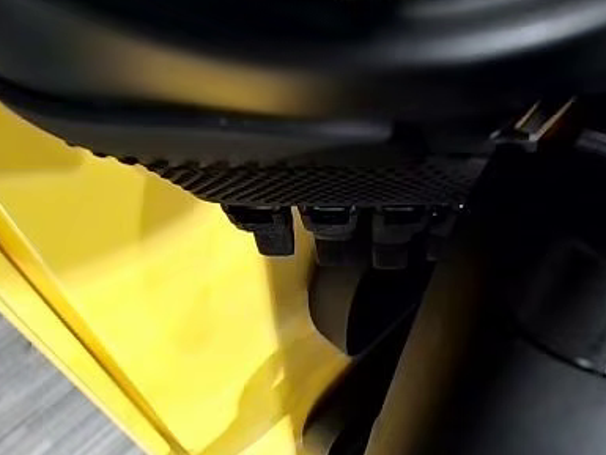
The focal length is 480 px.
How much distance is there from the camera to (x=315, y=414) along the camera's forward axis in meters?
0.522

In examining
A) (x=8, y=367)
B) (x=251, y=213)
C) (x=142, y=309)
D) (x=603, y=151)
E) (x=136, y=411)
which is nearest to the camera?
(x=603, y=151)

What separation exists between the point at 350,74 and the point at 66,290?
188mm

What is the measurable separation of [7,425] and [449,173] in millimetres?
1143

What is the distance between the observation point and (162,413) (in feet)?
0.990

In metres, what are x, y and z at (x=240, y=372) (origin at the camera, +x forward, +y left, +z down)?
(0.349, 0.046, 0.107)

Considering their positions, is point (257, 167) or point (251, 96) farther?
point (257, 167)

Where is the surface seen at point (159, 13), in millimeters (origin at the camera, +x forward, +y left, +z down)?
(48, 12, -18)

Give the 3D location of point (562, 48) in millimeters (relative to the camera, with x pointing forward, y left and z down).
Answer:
(43, -23, -16)

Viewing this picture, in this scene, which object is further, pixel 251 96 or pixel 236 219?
pixel 236 219

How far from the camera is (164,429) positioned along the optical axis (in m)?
0.320

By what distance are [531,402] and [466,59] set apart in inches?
1.35

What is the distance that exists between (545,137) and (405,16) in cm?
2.0

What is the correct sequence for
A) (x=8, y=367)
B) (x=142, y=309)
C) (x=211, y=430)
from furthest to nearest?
1. (x=8, y=367)
2. (x=211, y=430)
3. (x=142, y=309)

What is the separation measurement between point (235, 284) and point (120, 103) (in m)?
0.228

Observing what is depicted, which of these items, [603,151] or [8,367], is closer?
[603,151]

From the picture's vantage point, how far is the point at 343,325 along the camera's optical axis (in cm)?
33.5

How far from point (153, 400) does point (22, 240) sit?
0.145m

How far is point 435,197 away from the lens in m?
0.091

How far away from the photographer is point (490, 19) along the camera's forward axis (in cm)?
4.2

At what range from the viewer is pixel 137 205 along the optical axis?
0.204 meters

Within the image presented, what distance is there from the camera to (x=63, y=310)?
0.214 metres

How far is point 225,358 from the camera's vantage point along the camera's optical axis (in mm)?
323
